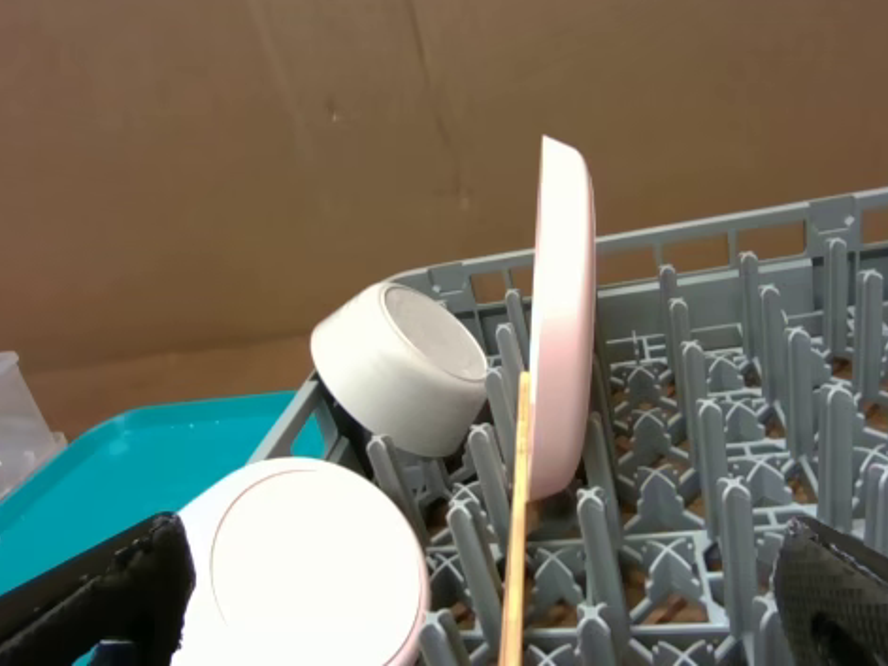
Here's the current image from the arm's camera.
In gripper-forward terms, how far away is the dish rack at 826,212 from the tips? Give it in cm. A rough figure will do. 34cm forward.
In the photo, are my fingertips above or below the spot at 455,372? The fingertips appear below the spot at 455,372 in the photo.
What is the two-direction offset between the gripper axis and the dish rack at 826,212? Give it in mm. Shift 236mm to the right and 33mm down.
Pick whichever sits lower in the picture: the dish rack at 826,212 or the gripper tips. In the picture, the gripper tips appear lower than the dish rack at 826,212.
